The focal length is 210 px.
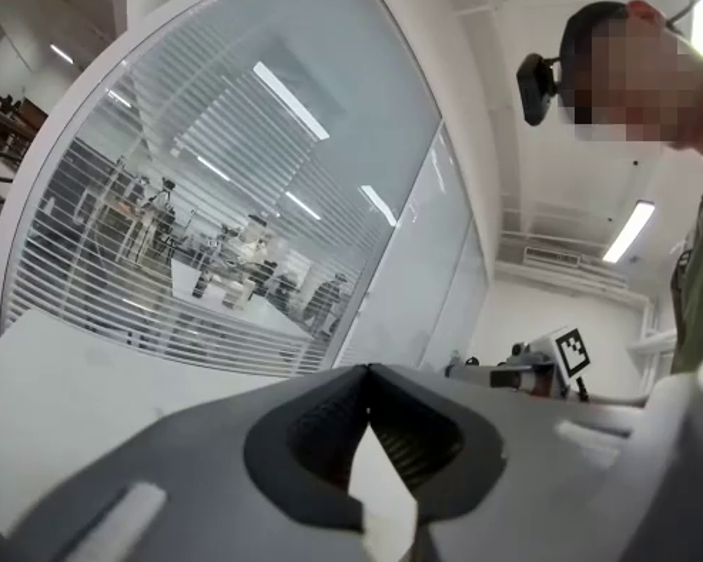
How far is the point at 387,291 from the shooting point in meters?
1.062

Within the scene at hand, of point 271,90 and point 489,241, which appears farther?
point 489,241

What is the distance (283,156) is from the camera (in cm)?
54.1

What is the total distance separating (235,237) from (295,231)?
18.4cm

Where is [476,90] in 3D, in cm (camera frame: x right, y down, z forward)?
(112.7, -170.1, 133.7)

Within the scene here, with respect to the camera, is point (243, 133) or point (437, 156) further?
point (437, 156)

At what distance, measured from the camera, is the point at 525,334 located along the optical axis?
292.0 centimetres

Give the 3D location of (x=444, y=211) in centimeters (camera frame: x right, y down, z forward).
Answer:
(63.5, -46.9, 135.1)

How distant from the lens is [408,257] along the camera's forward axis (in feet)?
3.726

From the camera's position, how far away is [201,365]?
50.8 centimetres

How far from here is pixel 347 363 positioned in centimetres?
96.7

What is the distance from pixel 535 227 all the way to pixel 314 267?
365.9 centimetres

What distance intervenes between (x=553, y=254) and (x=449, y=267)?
8.124 ft

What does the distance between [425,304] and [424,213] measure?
64.2cm

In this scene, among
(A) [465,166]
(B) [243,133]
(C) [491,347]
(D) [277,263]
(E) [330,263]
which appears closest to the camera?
(B) [243,133]

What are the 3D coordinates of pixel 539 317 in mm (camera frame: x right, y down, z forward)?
(3090, 661, 2858)

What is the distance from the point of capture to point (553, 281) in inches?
103.40

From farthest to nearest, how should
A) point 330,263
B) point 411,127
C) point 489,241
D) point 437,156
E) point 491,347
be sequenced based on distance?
1. point 491,347
2. point 489,241
3. point 437,156
4. point 411,127
5. point 330,263

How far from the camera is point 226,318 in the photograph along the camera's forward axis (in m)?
0.548

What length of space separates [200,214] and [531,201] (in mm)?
3534

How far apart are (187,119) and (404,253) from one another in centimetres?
101.5

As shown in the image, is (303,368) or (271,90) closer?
(271,90)

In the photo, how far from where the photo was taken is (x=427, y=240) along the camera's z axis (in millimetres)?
1249
